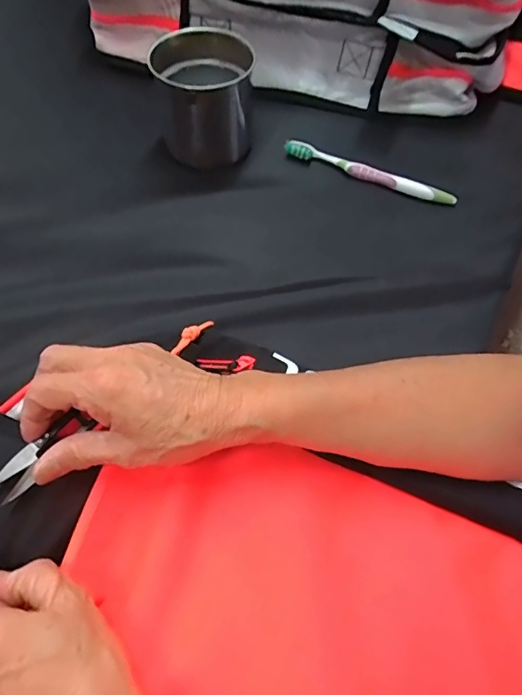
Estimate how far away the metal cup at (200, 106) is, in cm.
49.0
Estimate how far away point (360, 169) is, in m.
0.49
